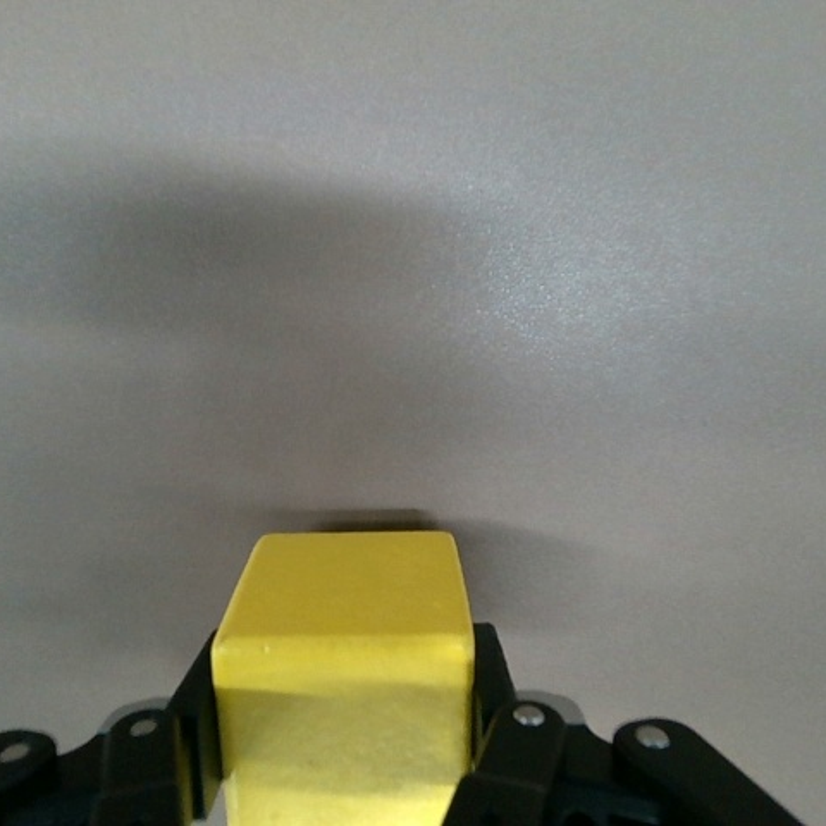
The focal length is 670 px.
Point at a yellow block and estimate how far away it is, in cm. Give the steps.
Pixel: (345, 637)
Endpoints: (214, 678), (470, 678)
Apparent span = 470 − 214 = 256 px
True span ≈ 4.8 cm
Depth = focal length × true span ÷ apparent span = 670 × 4.8 ÷ 256 = 12.6 cm
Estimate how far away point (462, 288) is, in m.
0.17
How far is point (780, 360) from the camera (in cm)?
17.3
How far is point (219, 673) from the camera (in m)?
0.12
